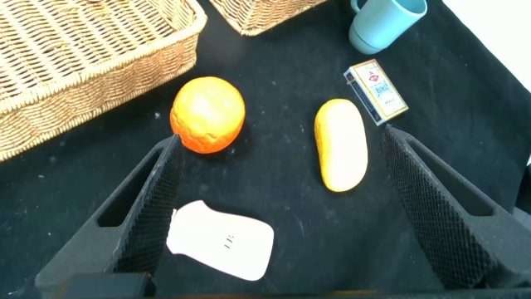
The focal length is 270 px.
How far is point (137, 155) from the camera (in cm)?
26.9
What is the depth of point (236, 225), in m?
0.249
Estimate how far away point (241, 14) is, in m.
0.357
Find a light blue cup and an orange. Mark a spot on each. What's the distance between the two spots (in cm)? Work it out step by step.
Light blue cup: at (386, 17), depth: about 38.9 cm
Orange: at (207, 115), depth: about 24.0 cm
Difference in the image plane: about 28.2 cm
Depth difference = 38.9 - 24.0 = 14.9 cm
Straight-line distance = sqrt(difference in the image plane^2 + depth difference^2) = sqrt(28.2^2 + 14.9^2) = 31.9 cm
